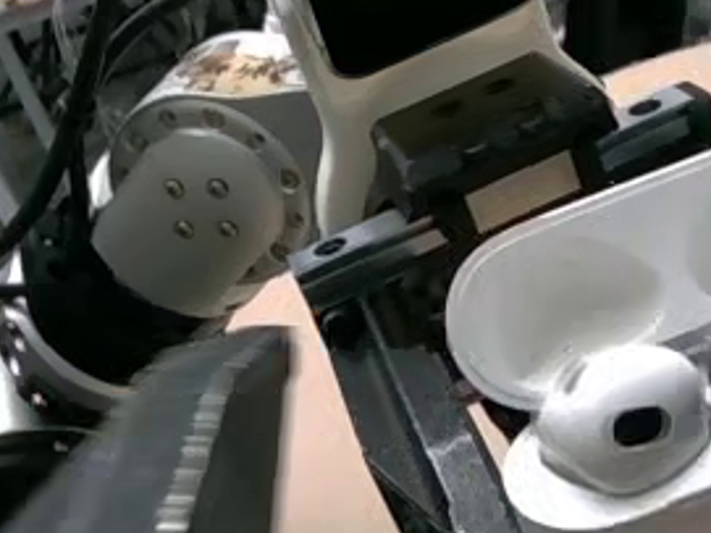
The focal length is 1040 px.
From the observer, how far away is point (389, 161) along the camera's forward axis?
0.180 m

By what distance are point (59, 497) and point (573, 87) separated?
12.9cm

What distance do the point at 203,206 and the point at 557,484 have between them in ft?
0.608

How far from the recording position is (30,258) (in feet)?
1.049

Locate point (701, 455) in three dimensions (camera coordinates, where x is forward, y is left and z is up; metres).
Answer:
(0.109, -0.038, -0.020)

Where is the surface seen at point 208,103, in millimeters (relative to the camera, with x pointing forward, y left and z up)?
(273, 37, 42)

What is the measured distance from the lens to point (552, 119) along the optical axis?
0.553ft

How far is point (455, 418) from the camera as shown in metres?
0.145

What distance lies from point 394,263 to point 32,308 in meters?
0.185

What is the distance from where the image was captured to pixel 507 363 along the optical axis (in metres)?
0.131

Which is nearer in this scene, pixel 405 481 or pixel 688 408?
pixel 688 408

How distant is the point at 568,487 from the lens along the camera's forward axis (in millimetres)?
114

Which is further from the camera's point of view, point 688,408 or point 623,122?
point 623,122

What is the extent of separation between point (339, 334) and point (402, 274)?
1.5 cm

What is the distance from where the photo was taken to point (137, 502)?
6.8 cm

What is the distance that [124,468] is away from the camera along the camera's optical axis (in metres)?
0.071

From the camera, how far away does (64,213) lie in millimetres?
308

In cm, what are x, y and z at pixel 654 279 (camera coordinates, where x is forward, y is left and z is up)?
(12.6, -3.7, -0.2)

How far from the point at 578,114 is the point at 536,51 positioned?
2.3 cm
